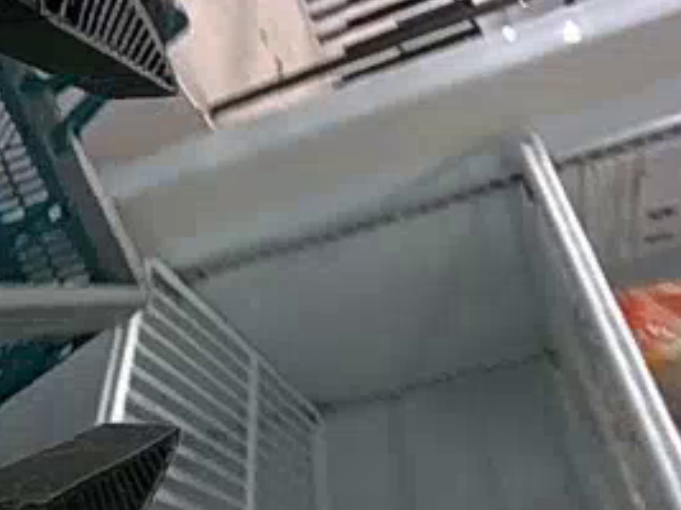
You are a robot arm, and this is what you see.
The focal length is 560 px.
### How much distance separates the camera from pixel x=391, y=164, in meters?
0.378 meters

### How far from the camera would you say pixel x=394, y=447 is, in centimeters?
61.5 centimeters

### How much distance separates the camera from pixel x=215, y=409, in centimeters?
44.9 centimeters

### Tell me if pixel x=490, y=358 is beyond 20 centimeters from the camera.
yes

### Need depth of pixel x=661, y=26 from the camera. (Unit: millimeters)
309 millimeters

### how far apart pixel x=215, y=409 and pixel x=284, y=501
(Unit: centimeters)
14.9 centimeters

